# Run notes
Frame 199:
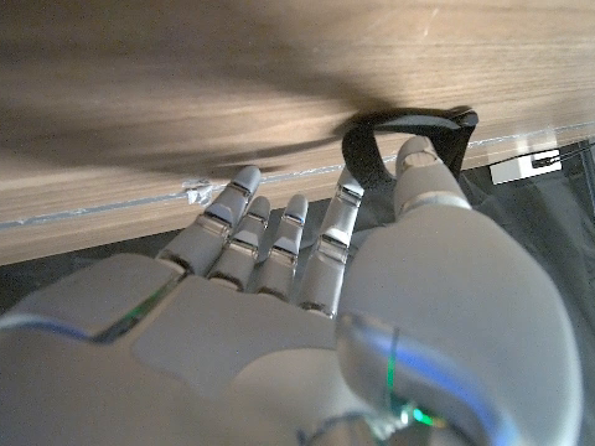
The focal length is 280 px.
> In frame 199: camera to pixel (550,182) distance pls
About 72.1cm
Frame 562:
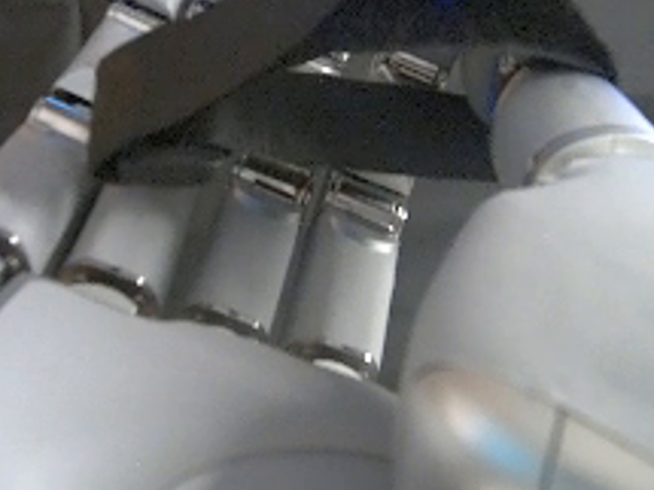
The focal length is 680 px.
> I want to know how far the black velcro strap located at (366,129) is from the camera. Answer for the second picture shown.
About 11.4cm
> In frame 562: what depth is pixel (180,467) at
About 6.5cm
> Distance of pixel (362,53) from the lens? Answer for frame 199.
About 8.6cm
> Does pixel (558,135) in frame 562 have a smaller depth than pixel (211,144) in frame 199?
Yes
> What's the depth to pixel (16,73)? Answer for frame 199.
About 6.3cm
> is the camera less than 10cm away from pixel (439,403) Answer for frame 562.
Yes
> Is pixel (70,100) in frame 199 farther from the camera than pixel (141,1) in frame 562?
No
